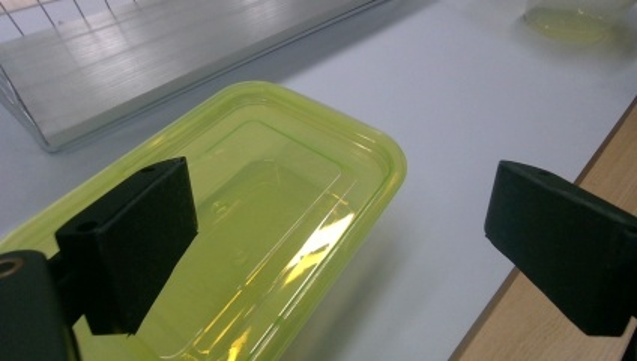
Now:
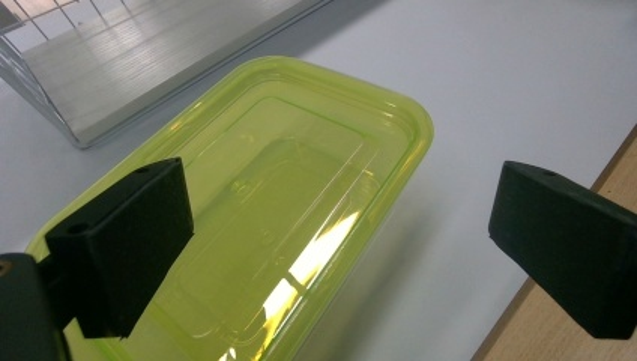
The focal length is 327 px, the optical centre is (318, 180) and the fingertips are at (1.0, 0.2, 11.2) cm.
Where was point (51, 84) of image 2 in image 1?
[23, 82]
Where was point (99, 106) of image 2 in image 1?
[75, 110]
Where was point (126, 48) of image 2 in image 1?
[109, 54]
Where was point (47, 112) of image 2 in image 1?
[16, 110]
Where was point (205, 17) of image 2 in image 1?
[193, 32]
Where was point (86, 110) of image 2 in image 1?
[60, 113]
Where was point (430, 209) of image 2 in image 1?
[397, 243]
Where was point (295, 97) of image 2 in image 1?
[277, 121]
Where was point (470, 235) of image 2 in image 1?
[436, 264]
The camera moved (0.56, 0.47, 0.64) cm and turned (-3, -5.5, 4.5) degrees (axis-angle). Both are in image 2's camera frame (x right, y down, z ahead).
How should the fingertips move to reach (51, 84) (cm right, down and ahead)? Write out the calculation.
In image 1: (23, 82)
Lens distortion: small
Corrected for the turn = (23, 82) rotated by (3, 5.5, -4.5) degrees = (65, 92)
Shift in x = 65 - 51 = 14 px
Pixels from centre = 65 - 318 = -253 px
Depth = (focal length * move right - pixels from centre * move ahead) / shift = (327 * 0.56 - (-253) * 0.64) / 14 = (183.12 - (-161.92)) / 14 = 345.04 / 14 = 24.6 cm
Right of the camera ≈ -20.3 cm
Down from the camera ≈ -7.3 cm
From the fingertips = (right, down, depth) - fingertips = (-20.3, -7.3, 24.6) - (1.0, 0.2, 11.2) = (-21.3, -7.5, 13.4) cm
Between the fingers? no
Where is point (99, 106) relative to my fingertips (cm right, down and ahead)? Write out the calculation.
In image 1: (75, 110)
Lens distortion: small
Corrected for the turn = (75, 110) rotated by (3, 5.5, -4.5) degrees = (113, 114)
Shift in x = 113 - 99 = 14 px
Pixels from centre = 113 - 318 = -205 px
Depth = (focal length * move right - pixels from centre * move ahead) / shift = (327 * 0.56 - (-205) * 0.64) / 14 = (183.12 - (-131.2)) / 14 = 314.32 / 14 = 22.5 cm
Right of the camera ≈ -15.2 cm
Down from the camera ≈ -5.2 cm
From the fingertips = (right, down, depth) - fingertips = (-15.2, -5.2, 22.5) - (1.0, 0.2, 11.2) = (-16.2, -5.4, 11.3) cm
Between the fingers? no
